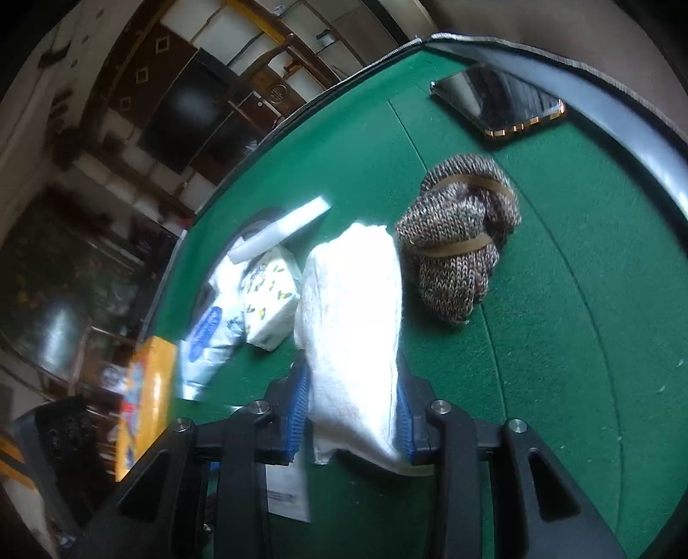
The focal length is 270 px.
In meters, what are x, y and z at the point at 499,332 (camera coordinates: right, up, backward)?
(0.076, -0.021, -0.114)

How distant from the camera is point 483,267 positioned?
0.107m

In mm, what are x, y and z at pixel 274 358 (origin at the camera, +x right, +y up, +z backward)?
(-58, -55, -207)

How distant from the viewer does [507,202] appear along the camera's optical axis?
0.103 meters

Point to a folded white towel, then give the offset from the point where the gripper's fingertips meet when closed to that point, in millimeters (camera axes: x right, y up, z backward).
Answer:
(353,318), offset (2, 26, 27)

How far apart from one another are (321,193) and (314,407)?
247 mm

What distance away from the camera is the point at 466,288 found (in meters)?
0.109

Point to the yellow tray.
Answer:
(150, 387)

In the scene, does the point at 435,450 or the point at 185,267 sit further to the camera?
the point at 185,267

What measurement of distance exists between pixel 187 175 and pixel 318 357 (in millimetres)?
3061

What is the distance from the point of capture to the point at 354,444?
0.089 m

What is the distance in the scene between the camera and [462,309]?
0.370 feet

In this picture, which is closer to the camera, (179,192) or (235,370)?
(235,370)

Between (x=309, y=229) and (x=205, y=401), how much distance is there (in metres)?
0.221

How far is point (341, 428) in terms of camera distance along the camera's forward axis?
89mm

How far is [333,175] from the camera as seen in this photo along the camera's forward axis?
0.292 metres

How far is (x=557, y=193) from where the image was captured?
11.5 centimetres

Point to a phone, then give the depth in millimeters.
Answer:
(503, 102), 162 millimeters

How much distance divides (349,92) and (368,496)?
61.9 cm
